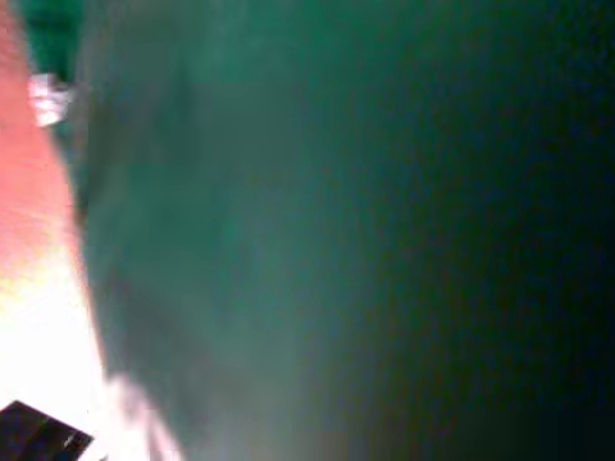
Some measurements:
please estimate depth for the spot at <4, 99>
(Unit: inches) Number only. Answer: 9.7
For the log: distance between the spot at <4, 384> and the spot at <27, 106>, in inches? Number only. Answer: 14.4
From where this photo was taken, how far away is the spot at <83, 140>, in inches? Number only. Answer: 8.5
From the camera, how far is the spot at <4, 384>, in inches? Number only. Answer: 17.7
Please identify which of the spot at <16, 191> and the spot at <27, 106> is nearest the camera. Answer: spot at <27, 106>
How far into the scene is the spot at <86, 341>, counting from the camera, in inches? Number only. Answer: 13.6
